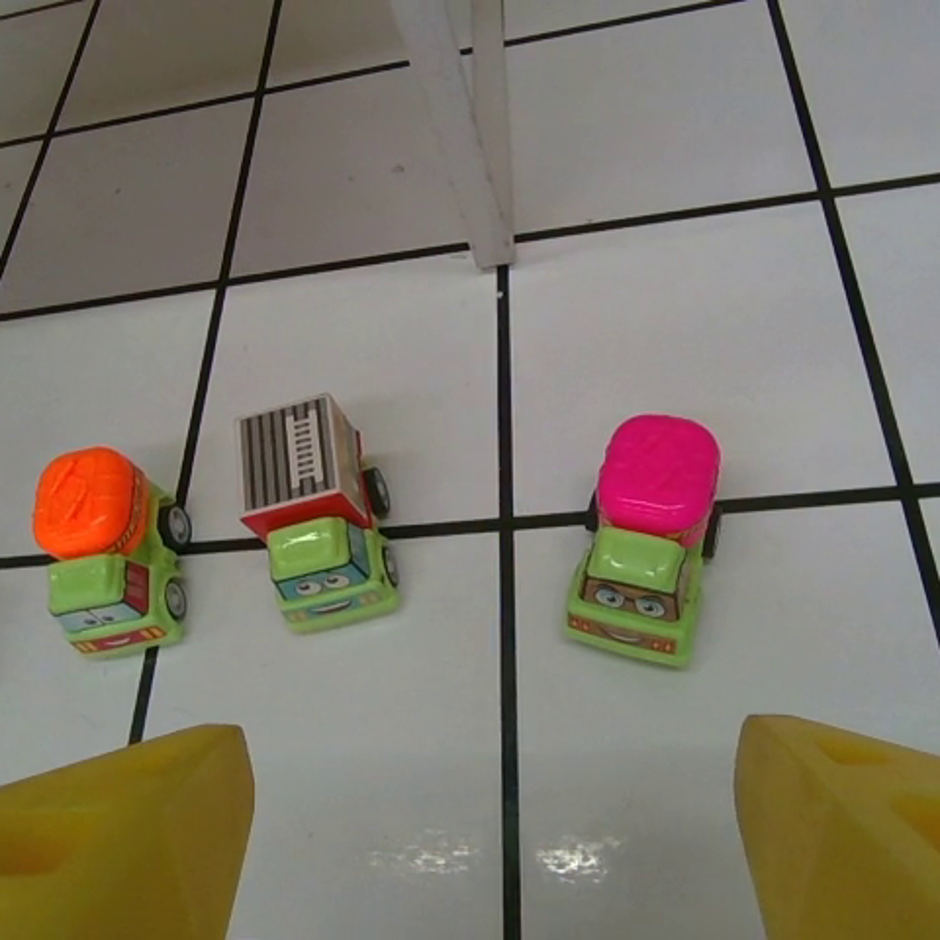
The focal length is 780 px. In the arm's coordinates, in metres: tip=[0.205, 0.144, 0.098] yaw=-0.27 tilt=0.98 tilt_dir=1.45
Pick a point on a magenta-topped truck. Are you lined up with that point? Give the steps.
Magenta-topped truck: at (647, 539)
Spot straight below the gripper: (581, 824)
Error right in the picture ≈ 0.023 m
Error up in the picture ≈ 0.053 m
Picture right, in the arm's axes = (cos(yaw), sin(yaw)) = (cos(-0.27), sin(-0.27)) = (0.964, -0.267)
Picture up, in the arm's axes = (-sin(yaw), cos(yaw)) = (0.267, 0.964)
Move = error right × picture right + error up × picture up = 0.023 × (0.964, -0.267) + 0.053 × (0.267, 0.964) = (0.036, 0.045) m
Target = tip + move = (0.205, 0.144) + (0.036, 0.045) = (0.241, 0.189) m
Length of the move = √(0.036² + 0.045²) = 0.058 m
Lined up (within 0.02 m)? 0.058 ≥ 0.02, so no
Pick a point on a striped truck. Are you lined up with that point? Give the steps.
Striped truck: at (314, 514)
Spot straight below the gripper: (581, 824)
Error right in the picture ≈ -0.054 m
Error up in the picture ≈ 0.068 m
Picture right, in the arm's axes = (cos(yaw), sin(yaw)) = (cos(-0.27), sin(-0.27)) = (0.964, -0.267)
Picture up, in the arm's axes = (-sin(yaw), cos(yaw)) = (0.267, 0.964)
Move = error right × picture right + error up × picture up = -0.054 × (0.964, -0.267) + 0.068 × (0.267, 0.964) = (-0.034, 0.080) m
Target = tip + move = (0.205, 0.144) + (-0.034, 0.080) = (0.171, 0.224) m
Length of the move = √((-0.034)² + 0.080²) = 0.087 m
Lined up (within 0.02 m)? 0.087 ≥ 0.02, so no
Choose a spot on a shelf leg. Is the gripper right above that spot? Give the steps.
Shelf leg: at (459, 128)
Spot straight below the gripper: (581, 824)
Error right in the picture ≈ -0.011 m
Error up in the picture ≈ 0.158 m
Picture right, in the arm's axes = (cos(yaw), sin(yaw)) = (cos(-0.27), sin(-0.27)) = (0.964, -0.267)
Picture up, in the arm's axes = (-sin(yaw), cos(yaw)) = (0.267, 0.964)
Move = error right × picture right + error up × picture up = -0.011 × (0.964, -0.267) + 0.158 × (0.267, 0.964) = (0.032, 0.155) m
Target = tip + move = (0.205, 0.144) + (0.032, 0.155) = (0.237, 0.299) m
Length of the move = √(0.032² + 0.155²) = 0.158 m
Lined up (within 0.02 m)? 0.158 ≥ 0.02, so no
